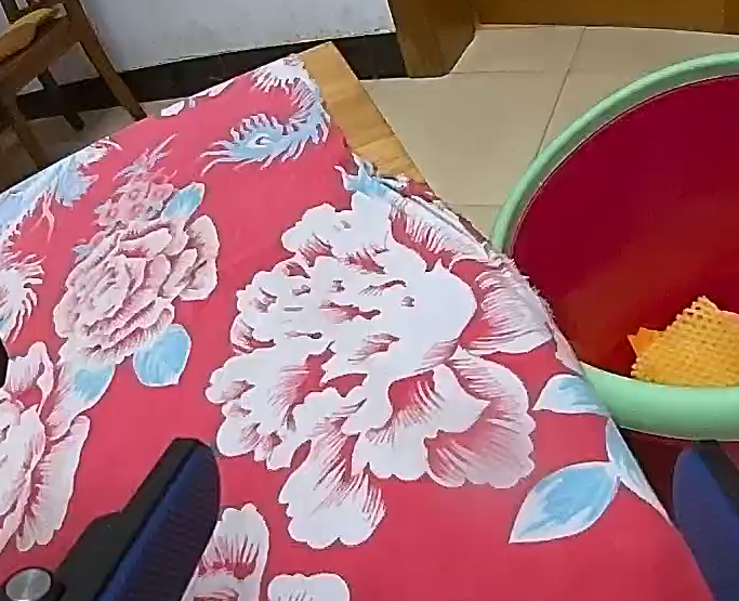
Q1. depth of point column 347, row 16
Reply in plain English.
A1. The depth of point column 347, row 16 is 156.7 cm.

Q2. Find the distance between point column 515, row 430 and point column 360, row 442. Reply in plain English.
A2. distance from point column 515, row 430 to point column 360, row 442 is roughly 5.6 cm

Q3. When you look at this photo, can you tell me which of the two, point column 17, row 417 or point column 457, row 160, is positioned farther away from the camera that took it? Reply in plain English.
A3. Of point column 17, row 417 and point column 457, row 160, the one sitting further away is point column 457, row 160.

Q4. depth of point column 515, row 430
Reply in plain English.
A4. From where the picture was taken, point column 515, row 430 is about 22.0 cm away.

